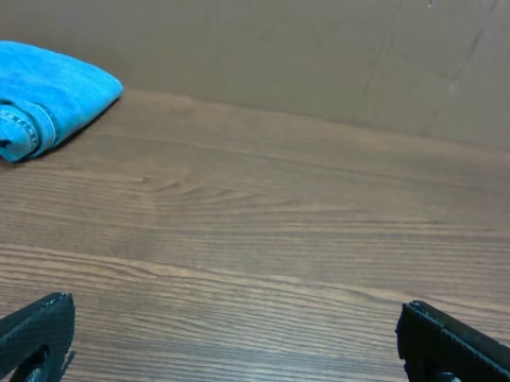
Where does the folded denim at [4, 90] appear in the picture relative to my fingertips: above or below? The folded denim at [4, 90] appears above the fingertips in the picture.
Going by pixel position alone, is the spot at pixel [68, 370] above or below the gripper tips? In the picture, the spot at pixel [68, 370] is below the gripper tips.
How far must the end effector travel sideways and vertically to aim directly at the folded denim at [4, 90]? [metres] Shift 0.270 metres to the left and 0.004 metres up.
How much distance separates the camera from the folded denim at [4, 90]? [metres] Looks like 0.392 metres.
